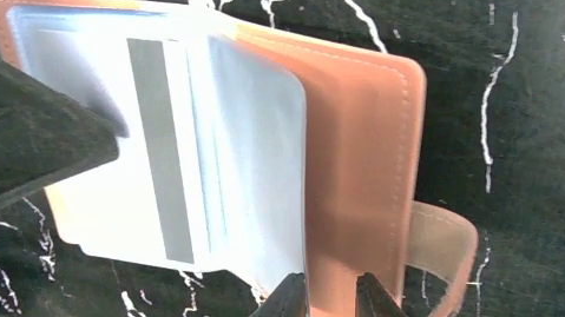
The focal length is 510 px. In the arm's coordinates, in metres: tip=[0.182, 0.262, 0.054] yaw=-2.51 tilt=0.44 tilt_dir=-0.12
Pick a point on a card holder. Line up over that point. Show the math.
Card holder: pixel (376, 231)
Spot straight below the gripper: (355, 230)
Gap right in the picture ≈ 0.008 m
Gap up in the picture ≈ 0.000 m
Picture right, in the arm's axes = (cos(yaw), sin(yaw)) = (cos(-2.51), sin(-2.51)) = (-0.807, -0.590)
Picture up, in the arm's axes = (-sin(yaw), cos(yaw)) = (0.590, -0.807)
Move = gap right * picture right + gap up * picture up = 0.008 * (-0.807, -0.590) + 0.000 * (0.590, -0.807) = (-0.006, -0.005) m
New position = tip + move = (0.182, 0.262) + (-0.006, -0.005) = (0.176, 0.257) m
Distance to move = sqrt((-0.006)^2 + (-0.005)^2) = 0.008 m
Lined up already (within 0.02 m)? 0.008 < 0.02, so yes
